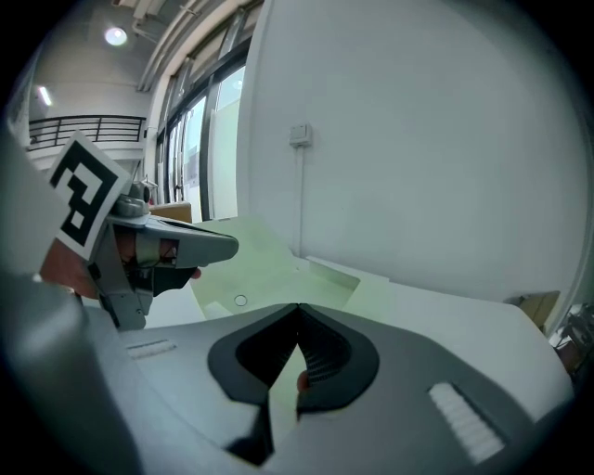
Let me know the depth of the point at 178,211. The depth is 699 millimeters.
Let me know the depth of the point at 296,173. The depth is 551 millimeters.
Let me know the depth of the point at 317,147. The depth is 489 millimeters.
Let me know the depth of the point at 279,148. The depth is 560 millimeters.
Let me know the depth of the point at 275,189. The depth is 614 millimeters.
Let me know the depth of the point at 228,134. The depth is 1120 millimeters.
